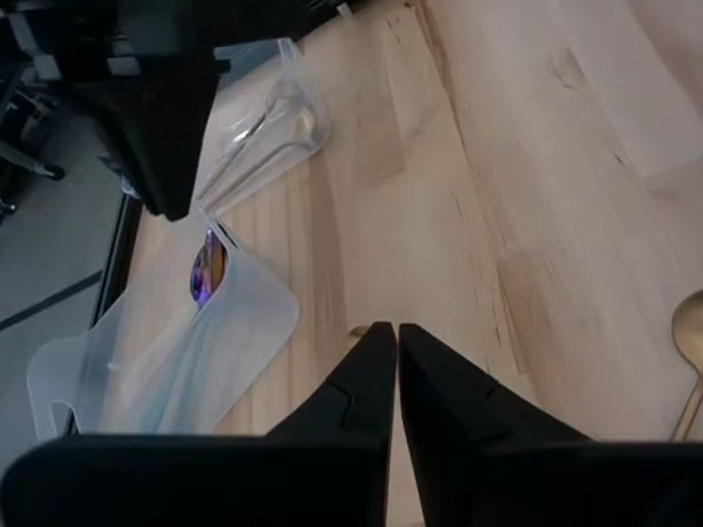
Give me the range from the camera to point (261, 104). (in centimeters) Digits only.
53.7
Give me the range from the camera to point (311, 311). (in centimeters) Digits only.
36.1
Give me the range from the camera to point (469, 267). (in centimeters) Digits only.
30.7
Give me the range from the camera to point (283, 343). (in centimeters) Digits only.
36.2
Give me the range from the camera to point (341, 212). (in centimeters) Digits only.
39.1
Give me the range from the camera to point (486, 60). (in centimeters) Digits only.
38.1
